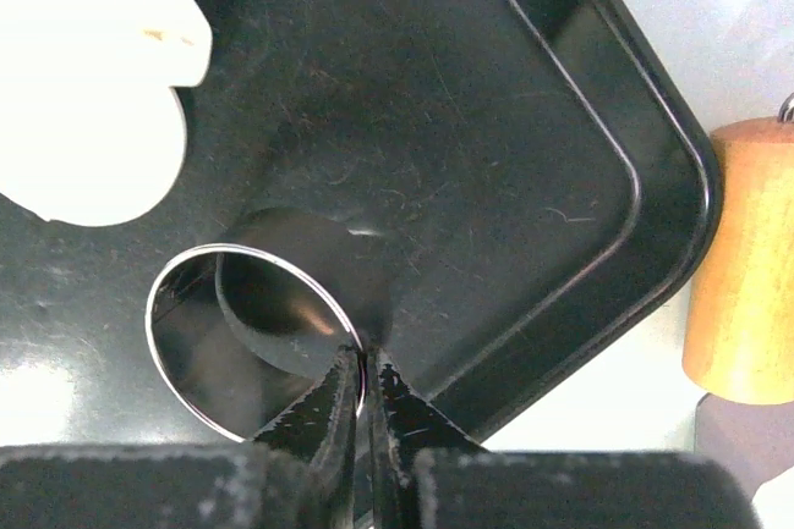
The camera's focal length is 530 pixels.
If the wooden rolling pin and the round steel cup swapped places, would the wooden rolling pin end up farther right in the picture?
no
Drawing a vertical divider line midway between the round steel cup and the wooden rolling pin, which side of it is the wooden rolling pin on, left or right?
right
